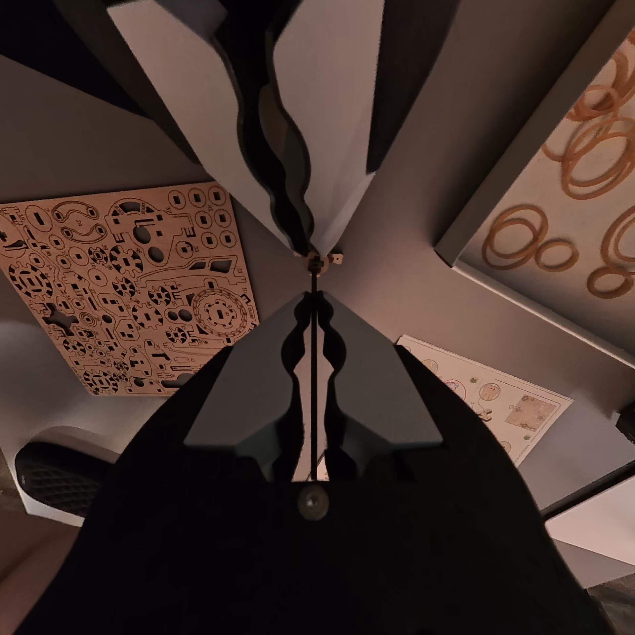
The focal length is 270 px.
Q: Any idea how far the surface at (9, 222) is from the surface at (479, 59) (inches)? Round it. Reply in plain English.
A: It's about 11 in.
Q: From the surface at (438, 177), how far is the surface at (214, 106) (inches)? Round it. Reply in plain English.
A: That's roughly 4 in.
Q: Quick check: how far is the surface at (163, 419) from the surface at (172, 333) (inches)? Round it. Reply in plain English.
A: I get 6 in.
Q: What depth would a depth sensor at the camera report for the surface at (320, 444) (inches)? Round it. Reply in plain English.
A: Close to 10 in.
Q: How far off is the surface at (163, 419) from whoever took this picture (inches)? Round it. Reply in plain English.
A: The camera is 3 in from the surface at (163, 419).
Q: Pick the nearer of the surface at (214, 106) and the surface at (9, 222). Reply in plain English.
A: Looks like the surface at (214, 106).
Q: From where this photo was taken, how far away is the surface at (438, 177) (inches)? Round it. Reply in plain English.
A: Roughly 5 in from the viewpoint.
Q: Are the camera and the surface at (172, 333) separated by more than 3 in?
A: yes
